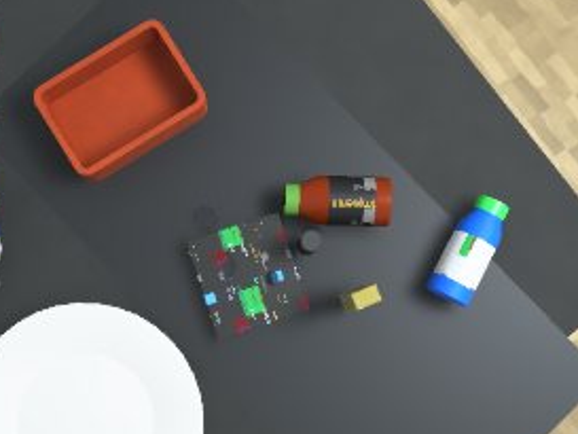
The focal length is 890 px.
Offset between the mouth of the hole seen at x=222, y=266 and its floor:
0.2 inches
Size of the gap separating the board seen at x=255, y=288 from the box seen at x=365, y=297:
1.2 inches
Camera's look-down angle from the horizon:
84 degrees
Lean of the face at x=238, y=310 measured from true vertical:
90 degrees
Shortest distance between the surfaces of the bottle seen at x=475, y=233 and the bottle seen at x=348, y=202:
2.4 inches
